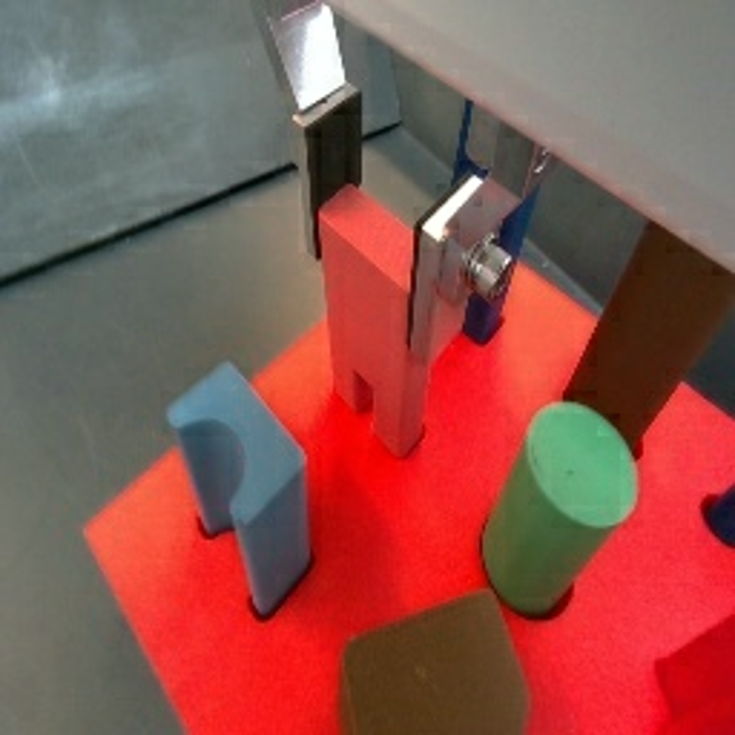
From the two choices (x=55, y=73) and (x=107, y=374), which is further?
(x=55, y=73)

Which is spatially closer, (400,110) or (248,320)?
(248,320)

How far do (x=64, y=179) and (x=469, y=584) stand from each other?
31.9 cm

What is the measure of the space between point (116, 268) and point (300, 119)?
0.771 feet

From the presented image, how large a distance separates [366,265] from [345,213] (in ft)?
0.050

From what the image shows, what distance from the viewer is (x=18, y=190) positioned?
0.954 ft

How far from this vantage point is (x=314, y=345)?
21.5 centimetres

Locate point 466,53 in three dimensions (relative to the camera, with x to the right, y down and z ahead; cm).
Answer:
(1.8, -3.9, 7.3)

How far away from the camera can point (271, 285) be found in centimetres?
30.6

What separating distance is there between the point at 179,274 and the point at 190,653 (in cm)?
21.0

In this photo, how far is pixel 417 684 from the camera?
0.324ft

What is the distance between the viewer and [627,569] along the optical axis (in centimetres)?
16.9

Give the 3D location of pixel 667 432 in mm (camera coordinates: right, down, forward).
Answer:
(141, 22, 203)

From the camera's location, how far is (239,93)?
1.167 feet

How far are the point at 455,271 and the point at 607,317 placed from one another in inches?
4.04

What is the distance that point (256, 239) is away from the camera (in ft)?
1.080

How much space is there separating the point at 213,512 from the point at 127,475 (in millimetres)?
99

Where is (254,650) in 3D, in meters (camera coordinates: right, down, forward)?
(-0.035, 0.070, 0.147)

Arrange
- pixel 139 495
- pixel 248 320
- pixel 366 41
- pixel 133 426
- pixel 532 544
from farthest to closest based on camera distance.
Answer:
pixel 366 41, pixel 248 320, pixel 133 426, pixel 139 495, pixel 532 544

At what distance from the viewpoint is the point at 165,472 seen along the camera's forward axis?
177 mm

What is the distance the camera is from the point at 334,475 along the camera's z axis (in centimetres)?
18.2

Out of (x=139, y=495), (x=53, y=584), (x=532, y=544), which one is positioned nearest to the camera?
(x=532, y=544)

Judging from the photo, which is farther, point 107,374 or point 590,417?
point 107,374
